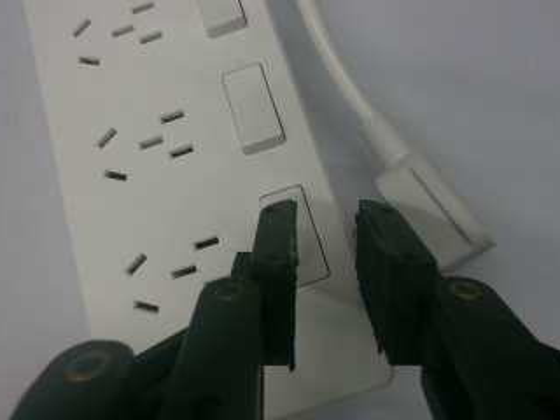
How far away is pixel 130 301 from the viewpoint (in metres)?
0.119

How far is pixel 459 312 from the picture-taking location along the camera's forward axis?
6.2cm

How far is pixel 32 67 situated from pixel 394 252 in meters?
0.175

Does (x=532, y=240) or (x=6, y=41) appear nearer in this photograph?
(x=532, y=240)

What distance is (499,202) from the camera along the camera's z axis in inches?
5.30

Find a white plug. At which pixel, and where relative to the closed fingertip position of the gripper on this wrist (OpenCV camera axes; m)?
[431,205], offset (0.029, -0.008, -0.007)

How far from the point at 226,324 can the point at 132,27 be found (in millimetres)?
120

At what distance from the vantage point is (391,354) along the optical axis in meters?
0.074

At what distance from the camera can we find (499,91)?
14.1 cm

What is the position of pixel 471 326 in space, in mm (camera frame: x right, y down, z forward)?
(30, 18, 59)

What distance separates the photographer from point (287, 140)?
0.121 meters

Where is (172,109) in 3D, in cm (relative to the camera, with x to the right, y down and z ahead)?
(-3.6, -3.4, 12.8)

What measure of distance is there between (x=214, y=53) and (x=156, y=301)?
84 millimetres

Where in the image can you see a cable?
(343, 79)

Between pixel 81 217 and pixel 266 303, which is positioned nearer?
pixel 266 303

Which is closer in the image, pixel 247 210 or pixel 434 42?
pixel 247 210

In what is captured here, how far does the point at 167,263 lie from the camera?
4.71 inches

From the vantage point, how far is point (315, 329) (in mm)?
108

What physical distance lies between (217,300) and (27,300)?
120mm
